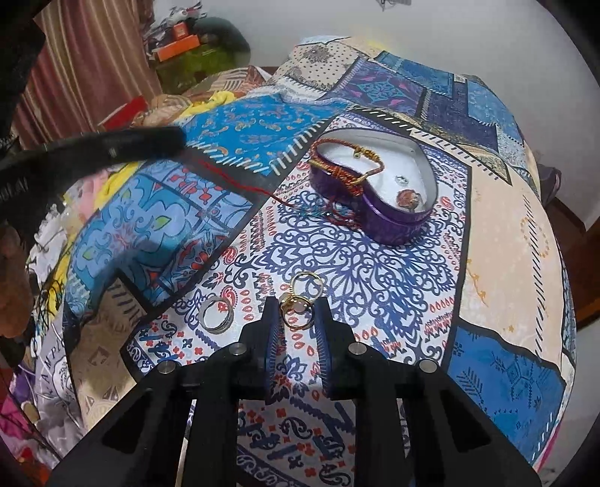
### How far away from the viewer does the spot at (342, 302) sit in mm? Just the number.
127

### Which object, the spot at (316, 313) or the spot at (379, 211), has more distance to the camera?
spot at (379, 211)

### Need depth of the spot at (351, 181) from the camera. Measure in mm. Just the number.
131

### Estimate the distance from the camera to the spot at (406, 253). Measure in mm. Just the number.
146

